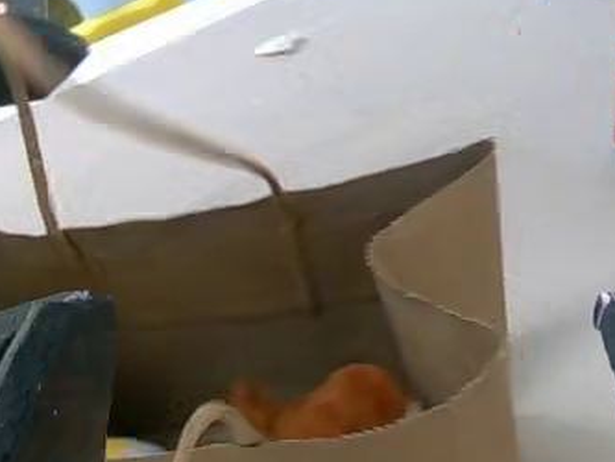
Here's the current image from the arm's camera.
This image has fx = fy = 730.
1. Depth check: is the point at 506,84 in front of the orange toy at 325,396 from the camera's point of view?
no
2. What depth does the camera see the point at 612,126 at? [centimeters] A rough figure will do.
roughly 48 centimeters
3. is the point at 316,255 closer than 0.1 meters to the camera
no
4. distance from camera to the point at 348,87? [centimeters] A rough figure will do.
roughly 62 centimeters
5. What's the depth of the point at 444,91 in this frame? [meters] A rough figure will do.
roughly 0.58 meters
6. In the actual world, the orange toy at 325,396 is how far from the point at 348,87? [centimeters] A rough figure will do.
roughly 40 centimeters
